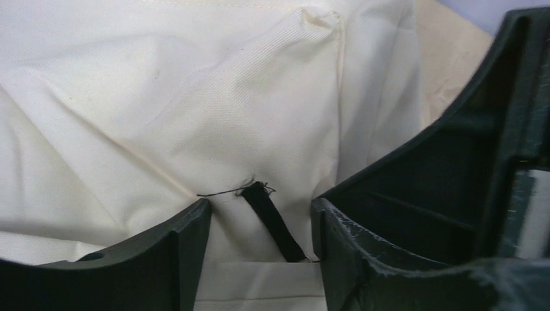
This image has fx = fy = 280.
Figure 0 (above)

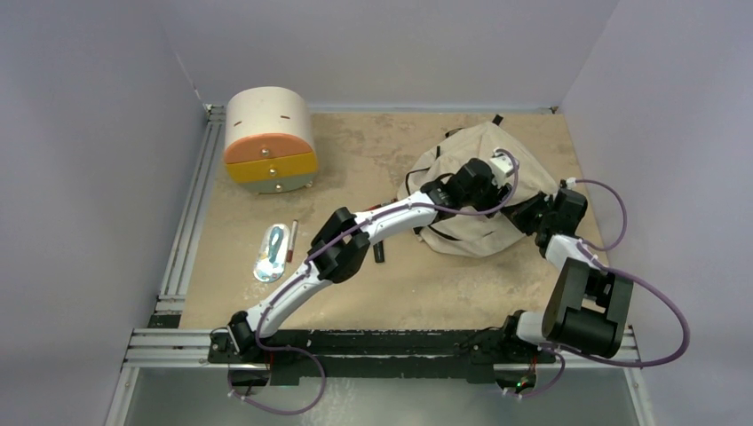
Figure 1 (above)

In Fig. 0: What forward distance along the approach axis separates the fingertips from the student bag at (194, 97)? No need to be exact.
Approx. 42 millimetres.

